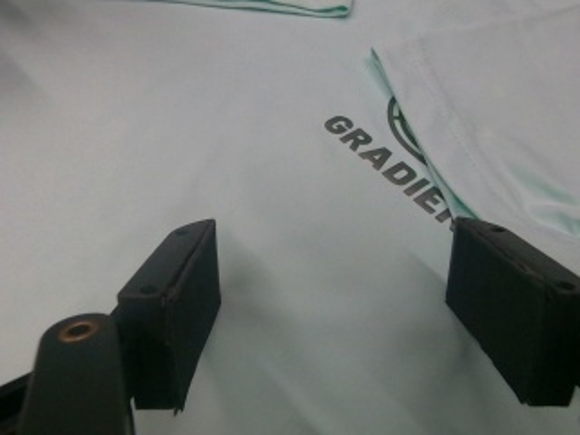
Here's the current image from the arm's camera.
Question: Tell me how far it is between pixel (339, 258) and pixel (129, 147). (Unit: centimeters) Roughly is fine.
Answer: 8 centimeters.

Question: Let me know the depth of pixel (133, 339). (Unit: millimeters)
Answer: 64 millimeters.

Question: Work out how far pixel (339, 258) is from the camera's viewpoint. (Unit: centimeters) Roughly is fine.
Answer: 11 centimeters.

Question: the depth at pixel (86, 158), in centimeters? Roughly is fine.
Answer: 13 centimeters.

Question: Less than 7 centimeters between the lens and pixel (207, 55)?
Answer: No.

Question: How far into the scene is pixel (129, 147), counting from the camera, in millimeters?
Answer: 136 millimeters.

